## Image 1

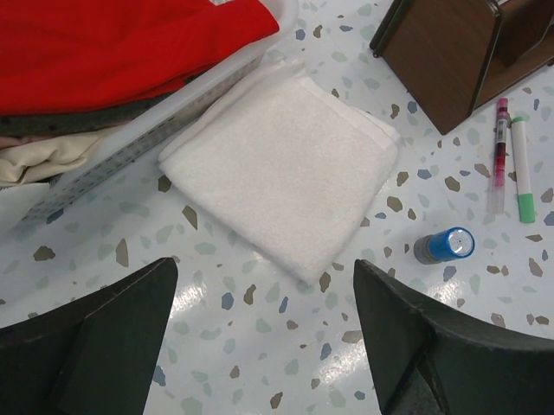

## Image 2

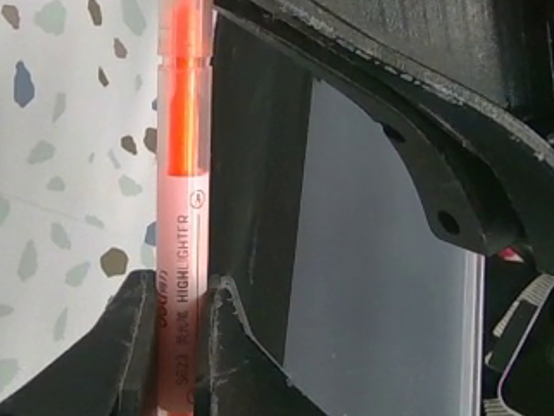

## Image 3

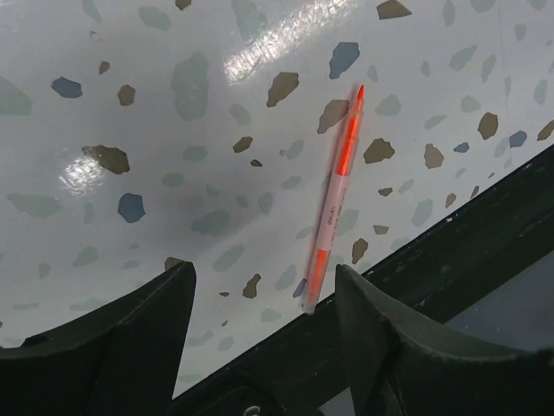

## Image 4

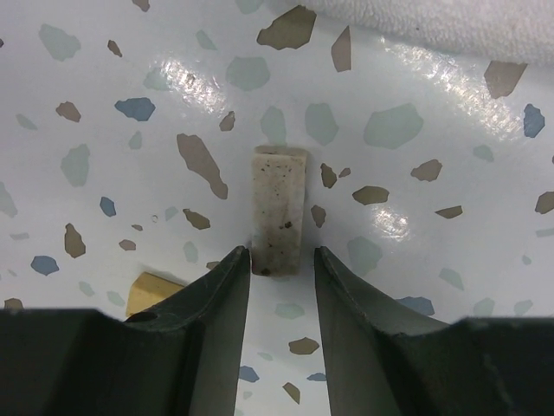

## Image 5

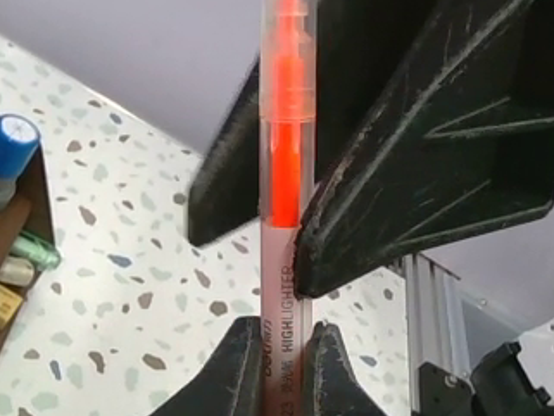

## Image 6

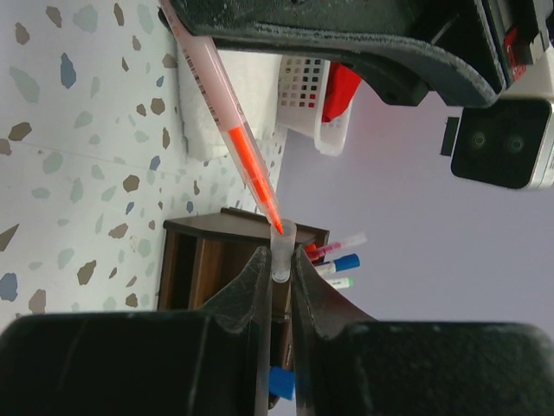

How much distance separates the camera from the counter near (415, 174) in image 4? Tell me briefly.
131 millimeters.
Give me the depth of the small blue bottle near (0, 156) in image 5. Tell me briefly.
Its depth is about 417 millimeters.
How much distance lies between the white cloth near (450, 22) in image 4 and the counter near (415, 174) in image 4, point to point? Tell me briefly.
Somewhere around 56 millimeters.
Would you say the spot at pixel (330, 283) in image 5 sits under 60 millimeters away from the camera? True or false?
false
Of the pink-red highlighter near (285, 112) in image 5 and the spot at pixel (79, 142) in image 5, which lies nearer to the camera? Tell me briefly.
Closer: the pink-red highlighter near (285, 112) in image 5
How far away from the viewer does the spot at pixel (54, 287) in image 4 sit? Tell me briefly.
About 181 millimeters from the camera.
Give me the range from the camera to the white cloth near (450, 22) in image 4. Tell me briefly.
Roughly 87 millimeters from the viewpoint.
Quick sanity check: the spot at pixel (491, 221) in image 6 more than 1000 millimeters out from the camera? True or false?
false
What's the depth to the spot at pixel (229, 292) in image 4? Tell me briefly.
About 99 millimeters from the camera.
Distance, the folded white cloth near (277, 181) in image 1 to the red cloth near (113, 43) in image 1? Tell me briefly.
About 176 millimeters, straight-line.
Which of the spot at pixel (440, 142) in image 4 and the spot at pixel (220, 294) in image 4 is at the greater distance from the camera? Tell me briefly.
I'd go with the spot at pixel (440, 142) in image 4.
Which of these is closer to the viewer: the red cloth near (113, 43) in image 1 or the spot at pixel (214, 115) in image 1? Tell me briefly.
The nearer one is the red cloth near (113, 43) in image 1.
